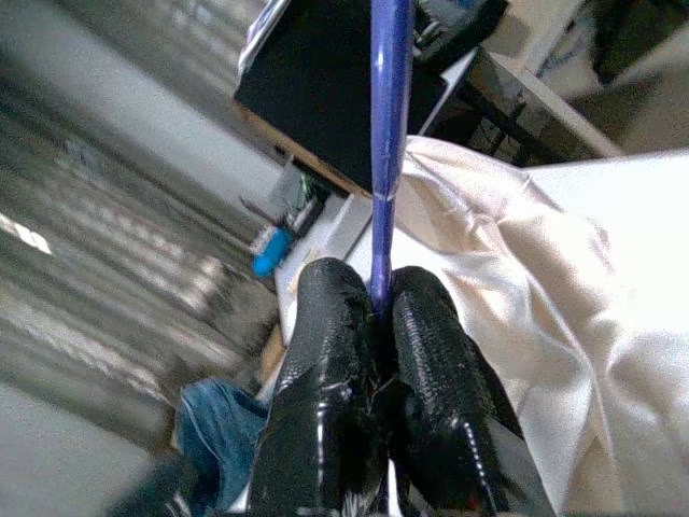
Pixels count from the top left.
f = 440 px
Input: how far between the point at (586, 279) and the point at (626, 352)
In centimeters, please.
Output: 5.0 cm
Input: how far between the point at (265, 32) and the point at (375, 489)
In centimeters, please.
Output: 91.1 cm
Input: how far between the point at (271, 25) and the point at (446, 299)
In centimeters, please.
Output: 88.5 cm
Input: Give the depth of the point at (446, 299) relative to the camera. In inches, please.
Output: 3.2 in.
